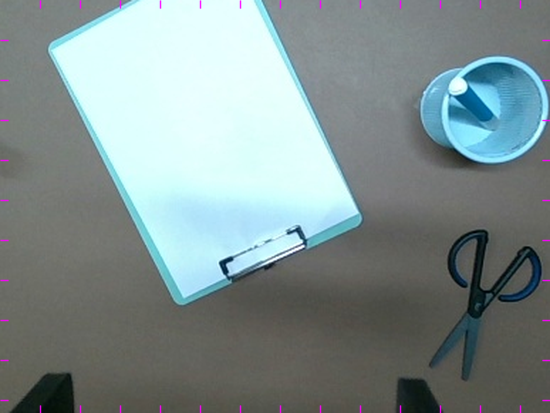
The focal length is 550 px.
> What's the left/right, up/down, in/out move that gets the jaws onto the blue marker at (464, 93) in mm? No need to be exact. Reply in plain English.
178 mm right, 107 mm up and 330 mm forward, gripper frame.
